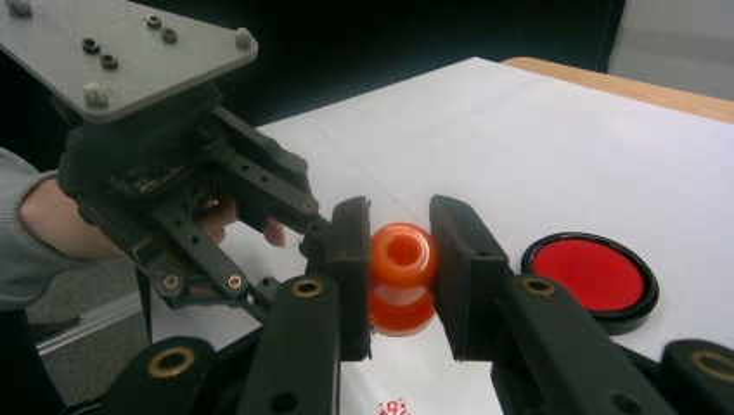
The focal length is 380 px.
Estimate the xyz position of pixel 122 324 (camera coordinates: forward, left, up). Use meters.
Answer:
(1.171, 0.766, -0.369)

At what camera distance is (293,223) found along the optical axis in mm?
170

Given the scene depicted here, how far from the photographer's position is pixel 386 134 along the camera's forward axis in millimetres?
419

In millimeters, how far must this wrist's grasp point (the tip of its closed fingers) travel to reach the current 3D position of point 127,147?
94

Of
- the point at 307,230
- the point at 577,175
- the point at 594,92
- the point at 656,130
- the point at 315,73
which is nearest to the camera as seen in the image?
the point at 307,230

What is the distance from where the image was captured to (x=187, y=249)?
143 mm

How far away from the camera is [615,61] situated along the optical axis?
1.484 metres

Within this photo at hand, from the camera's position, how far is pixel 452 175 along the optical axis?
335mm

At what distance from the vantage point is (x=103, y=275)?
1360mm

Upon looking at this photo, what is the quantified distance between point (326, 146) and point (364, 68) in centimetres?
36.2

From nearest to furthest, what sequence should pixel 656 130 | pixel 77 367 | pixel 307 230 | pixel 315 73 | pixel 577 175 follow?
1. pixel 307 230
2. pixel 577 175
3. pixel 656 130
4. pixel 315 73
5. pixel 77 367

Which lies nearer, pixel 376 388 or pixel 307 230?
pixel 307 230

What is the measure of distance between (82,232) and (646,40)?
176.6cm

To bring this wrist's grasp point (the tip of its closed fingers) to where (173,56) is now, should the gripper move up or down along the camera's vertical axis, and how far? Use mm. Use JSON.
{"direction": "up", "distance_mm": 53}

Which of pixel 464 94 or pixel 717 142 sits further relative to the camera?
pixel 464 94

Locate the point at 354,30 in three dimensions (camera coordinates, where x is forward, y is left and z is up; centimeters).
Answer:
(68.9, 2.3, 32.5)

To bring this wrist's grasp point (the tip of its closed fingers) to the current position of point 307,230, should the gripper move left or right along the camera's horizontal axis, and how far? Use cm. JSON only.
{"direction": "left", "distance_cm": 3.5}

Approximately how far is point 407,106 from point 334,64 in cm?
26.7

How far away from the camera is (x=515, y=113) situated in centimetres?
41.5

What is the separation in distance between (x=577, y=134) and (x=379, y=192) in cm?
20.2

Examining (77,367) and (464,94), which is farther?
(77,367)

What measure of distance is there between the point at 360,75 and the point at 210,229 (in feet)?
1.901

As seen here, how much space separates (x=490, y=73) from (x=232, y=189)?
450 millimetres

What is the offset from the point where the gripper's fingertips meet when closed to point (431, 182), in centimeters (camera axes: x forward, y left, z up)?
(21.9, -4.9, 2.8)

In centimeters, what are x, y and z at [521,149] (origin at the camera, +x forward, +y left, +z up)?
(35.3, -14.6, 5.4)

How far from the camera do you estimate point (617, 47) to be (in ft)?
4.781

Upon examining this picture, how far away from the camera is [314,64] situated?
65.0 centimetres
